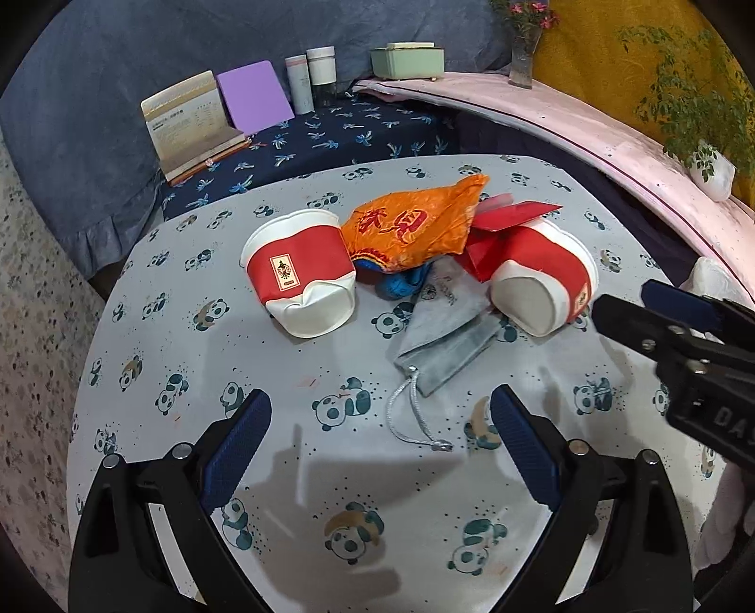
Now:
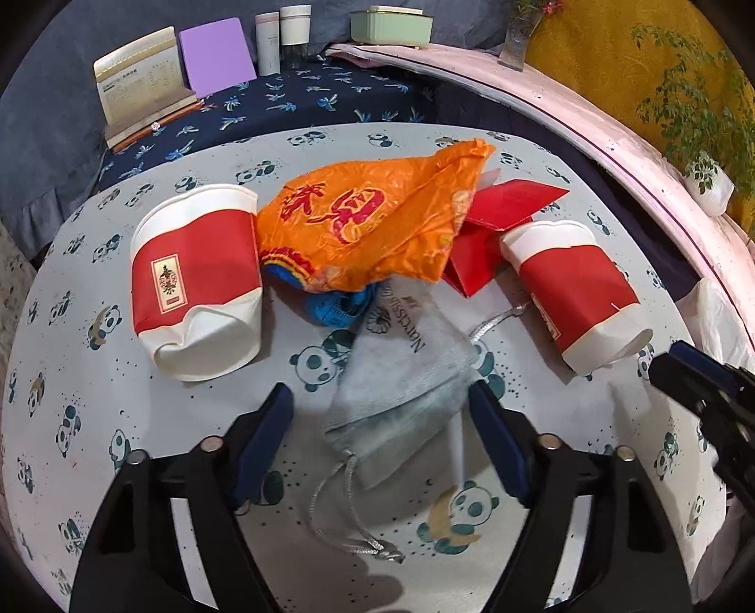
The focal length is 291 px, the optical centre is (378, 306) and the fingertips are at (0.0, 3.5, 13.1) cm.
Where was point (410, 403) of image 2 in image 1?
[452, 337]
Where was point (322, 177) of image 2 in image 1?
[381, 203]
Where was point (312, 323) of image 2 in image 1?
[384, 298]
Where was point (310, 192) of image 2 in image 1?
[377, 214]
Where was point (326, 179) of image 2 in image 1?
[385, 205]
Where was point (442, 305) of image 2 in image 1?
[467, 279]
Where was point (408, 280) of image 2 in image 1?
[445, 263]
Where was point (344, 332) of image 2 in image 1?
[406, 303]
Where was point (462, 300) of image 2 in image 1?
[478, 283]
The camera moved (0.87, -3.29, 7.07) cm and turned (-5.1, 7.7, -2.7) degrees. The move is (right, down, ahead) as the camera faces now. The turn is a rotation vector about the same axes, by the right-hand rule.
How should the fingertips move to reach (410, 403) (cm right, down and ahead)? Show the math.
Same point in image 1: (452, 337)
Lens distortion: small
With the camera's turn undone = (452, 337) rotated by (5.1, -7.7, 2.7) degrees = (410, 313)
Disparity in y = 313 - 403 = -90 px
Pixels from centre = 313 - 306 = 7 px
Depth = (focal length * move down - pixels from centre * move ahead) / disparity = (291 * (-3.29) - 7 * 7.07) / (-90) = (-957.39 - 49.49) / (-90) = -1006.88 / (-90) = 11.2 cm
Right of the camera ~ 1.3 cm
Down from the camera ~ 3.9 cm
Offset = (right, down, depth) - fingertips = (1.3, 3.9, 11.2) - (0.0, 3.5, 13.1) = (1.3, 0.4, -1.9) cm
Would closing now pinch that exact spot? yes
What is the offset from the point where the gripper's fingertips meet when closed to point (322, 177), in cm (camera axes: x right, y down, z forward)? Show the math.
Same point in image 1: (381, 203)
Lens distortion: too large to triangulate
Depth ~ 14.6 cm
Right of the camera ~ -3.1 cm
Down from the camera ~ -7.1 cm
Offset = (right, down, depth) - fingertips = (-3.1, -7.1, 14.6) - (0.0, 3.5, 13.1) = (-3.1, -10.6, 1.5) cm
Would closing now pinch that exact spot? no
